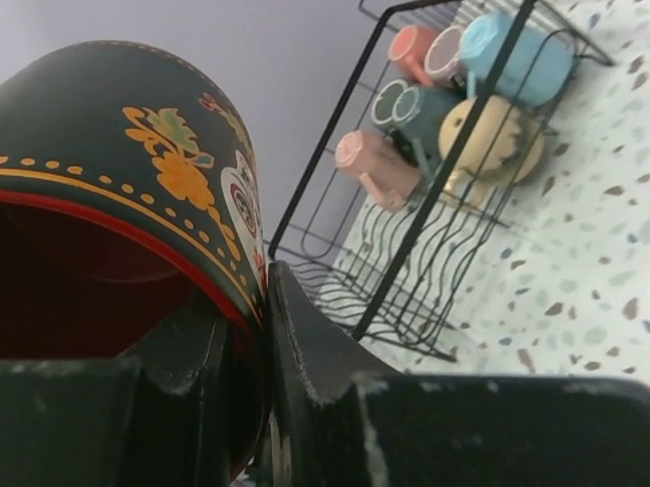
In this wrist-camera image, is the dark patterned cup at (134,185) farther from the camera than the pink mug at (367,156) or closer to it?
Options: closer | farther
closer
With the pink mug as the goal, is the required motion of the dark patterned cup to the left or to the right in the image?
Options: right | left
right
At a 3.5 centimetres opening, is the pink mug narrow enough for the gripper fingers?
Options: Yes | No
No
